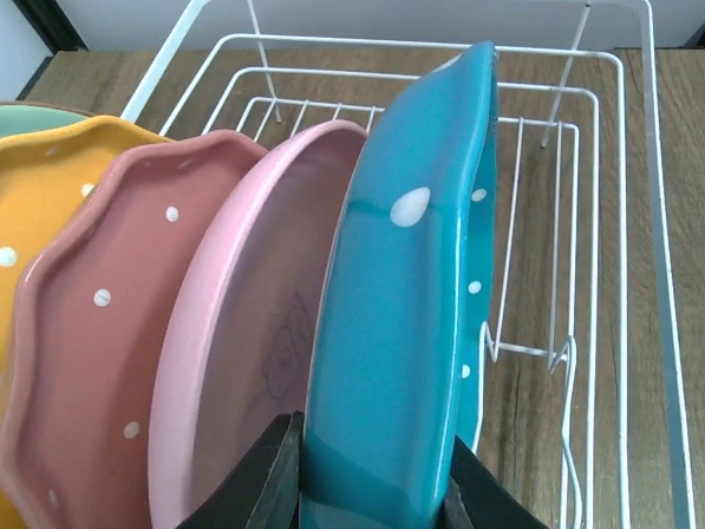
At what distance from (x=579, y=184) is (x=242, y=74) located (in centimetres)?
33.7

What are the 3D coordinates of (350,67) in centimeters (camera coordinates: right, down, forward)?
(-0.2, -19.4, 45.8)

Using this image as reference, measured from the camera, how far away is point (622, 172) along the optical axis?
323mm

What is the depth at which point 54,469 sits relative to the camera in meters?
0.137

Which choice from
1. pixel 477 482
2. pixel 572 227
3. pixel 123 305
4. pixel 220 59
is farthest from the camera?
pixel 220 59

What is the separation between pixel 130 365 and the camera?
0.541ft

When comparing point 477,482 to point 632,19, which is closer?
point 477,482

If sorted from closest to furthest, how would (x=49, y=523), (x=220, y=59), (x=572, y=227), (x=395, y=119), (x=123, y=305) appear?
(x=395, y=119) → (x=49, y=523) → (x=123, y=305) → (x=572, y=227) → (x=220, y=59)

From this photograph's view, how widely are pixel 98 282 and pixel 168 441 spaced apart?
7.3cm

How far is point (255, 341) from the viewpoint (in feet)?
0.552

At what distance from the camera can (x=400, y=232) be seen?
0.263 ft

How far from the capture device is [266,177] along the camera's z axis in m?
0.129

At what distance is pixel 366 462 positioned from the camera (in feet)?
0.232

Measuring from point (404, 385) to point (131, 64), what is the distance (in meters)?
0.555

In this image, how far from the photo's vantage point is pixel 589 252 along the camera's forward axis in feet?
1.069

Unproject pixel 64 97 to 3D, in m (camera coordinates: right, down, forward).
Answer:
(-0.306, -0.178, 0.492)

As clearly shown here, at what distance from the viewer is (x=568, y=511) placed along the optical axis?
0.816 feet

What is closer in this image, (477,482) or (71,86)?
(477,482)

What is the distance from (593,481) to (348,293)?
25.0 cm

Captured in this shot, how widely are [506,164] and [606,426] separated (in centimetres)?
20.8

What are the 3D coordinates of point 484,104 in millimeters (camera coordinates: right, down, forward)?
(25, -31, 89)

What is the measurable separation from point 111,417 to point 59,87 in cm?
48.3

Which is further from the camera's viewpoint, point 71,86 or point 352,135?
point 71,86
